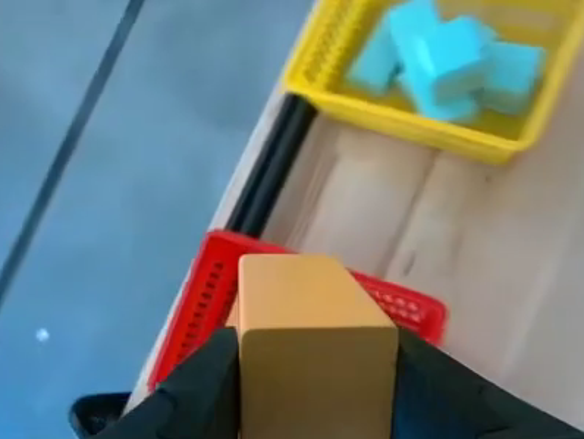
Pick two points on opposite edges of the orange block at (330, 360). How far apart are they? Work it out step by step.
True span ≈ 2.9 cm
Edge pixels: (239, 360), (396, 360)
Span in pixels = 396 − 239 = 157 px
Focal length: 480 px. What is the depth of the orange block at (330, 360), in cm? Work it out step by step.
Depth = focal length × true span / span in pixels = 480 × 2.9 / 157 = 8.9 cm
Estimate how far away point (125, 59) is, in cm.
168.9
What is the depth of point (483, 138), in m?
0.253
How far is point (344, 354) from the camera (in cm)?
8.6
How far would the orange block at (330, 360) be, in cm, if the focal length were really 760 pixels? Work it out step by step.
Depth = focal length × true span / span in pixels = 760 × 2.9 / 157 = 14.0 cm
